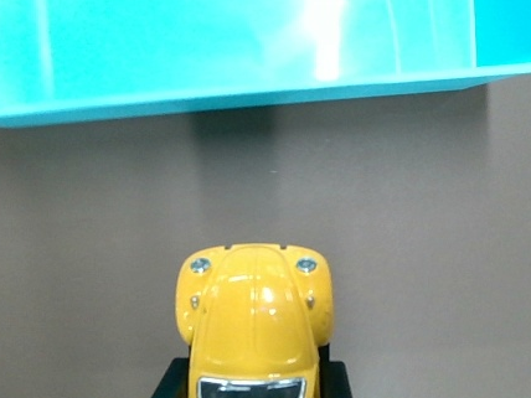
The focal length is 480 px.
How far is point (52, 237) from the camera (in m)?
0.31
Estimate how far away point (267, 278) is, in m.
0.14
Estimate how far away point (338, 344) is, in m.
0.31
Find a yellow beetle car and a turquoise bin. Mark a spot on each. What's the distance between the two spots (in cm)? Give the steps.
Yellow beetle car: at (254, 304), depth ≈ 13.4 cm
Turquoise bin: at (26, 22), depth ≈ 29.2 cm
Gap across the image ≈ 21.0 cm
Depth gap = 29.2 − 13.4 = 15.8 cm
Distance = √(gap across the image² + depth gap²) = √(21.0² + 15.8²) = 26.3 cm
